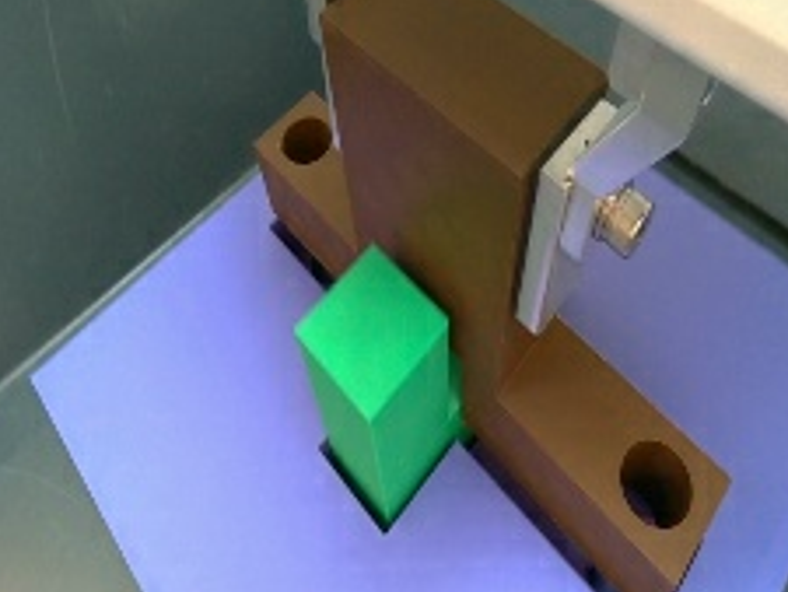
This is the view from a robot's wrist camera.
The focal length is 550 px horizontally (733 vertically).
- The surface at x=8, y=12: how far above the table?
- 3.9 inches.
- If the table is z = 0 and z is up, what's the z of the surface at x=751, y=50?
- 7.4 inches.
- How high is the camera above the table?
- 9.0 inches.
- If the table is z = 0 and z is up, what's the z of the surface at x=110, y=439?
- 2.1 inches.
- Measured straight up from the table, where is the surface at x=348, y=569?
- 2.1 inches.
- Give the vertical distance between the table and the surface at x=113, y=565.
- 0.0 inches.
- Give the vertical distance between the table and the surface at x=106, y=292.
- 0.0 inches.
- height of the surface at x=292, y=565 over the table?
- 2.1 inches.
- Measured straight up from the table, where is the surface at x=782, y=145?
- 1.1 inches.
